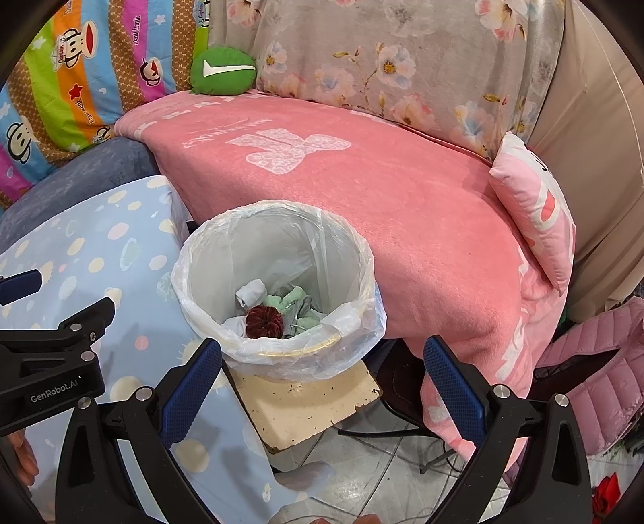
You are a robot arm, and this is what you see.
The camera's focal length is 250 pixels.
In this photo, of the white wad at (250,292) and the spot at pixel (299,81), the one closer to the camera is the white wad at (250,292).
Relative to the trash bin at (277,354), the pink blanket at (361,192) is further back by 18.8 centimeters.
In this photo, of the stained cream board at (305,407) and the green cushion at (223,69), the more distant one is the green cushion.
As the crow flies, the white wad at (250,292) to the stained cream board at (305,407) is 24.5 centimeters.
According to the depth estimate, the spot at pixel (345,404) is 44.6 centimeters from the camera.
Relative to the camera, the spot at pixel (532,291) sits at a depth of 46.7 centimeters.
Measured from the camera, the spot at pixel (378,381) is 51.8 centimeters away.
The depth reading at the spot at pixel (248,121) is 63.9 centimeters.
